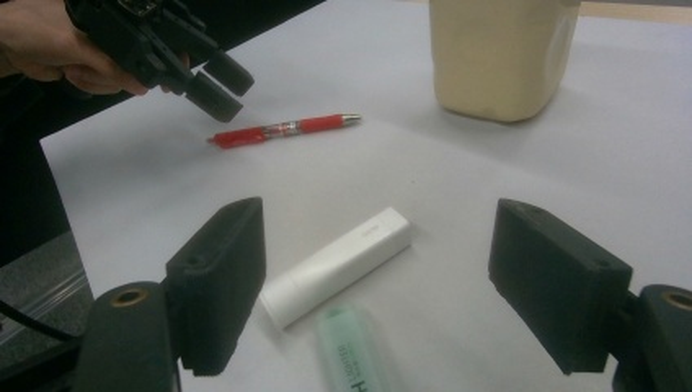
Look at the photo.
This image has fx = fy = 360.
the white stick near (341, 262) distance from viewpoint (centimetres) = 18.6
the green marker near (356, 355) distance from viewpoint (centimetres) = 15.5
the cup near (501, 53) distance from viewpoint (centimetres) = 23.0
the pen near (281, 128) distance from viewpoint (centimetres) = 32.4
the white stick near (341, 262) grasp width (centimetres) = 2.4
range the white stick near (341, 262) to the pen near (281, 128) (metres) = 0.178
